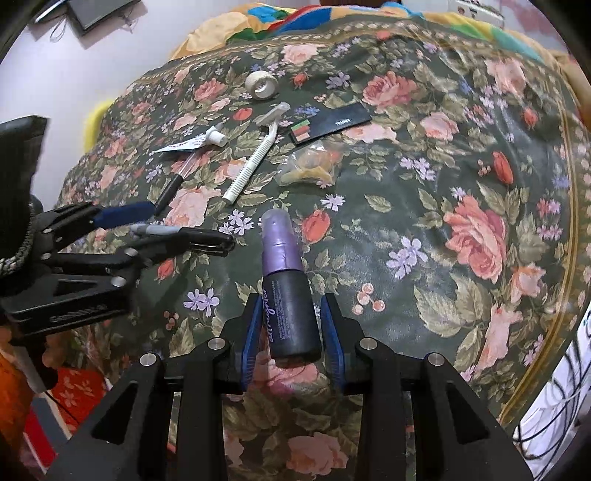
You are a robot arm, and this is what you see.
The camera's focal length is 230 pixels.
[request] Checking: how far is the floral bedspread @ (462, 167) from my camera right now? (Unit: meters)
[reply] 0.130 m.
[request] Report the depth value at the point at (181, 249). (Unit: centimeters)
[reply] 14.6 cm.
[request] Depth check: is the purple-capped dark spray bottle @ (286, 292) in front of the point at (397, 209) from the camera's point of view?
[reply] Yep.
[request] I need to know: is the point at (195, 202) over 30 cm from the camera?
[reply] Nope.
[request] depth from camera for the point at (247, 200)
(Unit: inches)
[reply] 6.8 in.
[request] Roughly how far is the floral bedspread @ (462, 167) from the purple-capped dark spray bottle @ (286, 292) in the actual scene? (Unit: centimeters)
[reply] 16.0 cm.
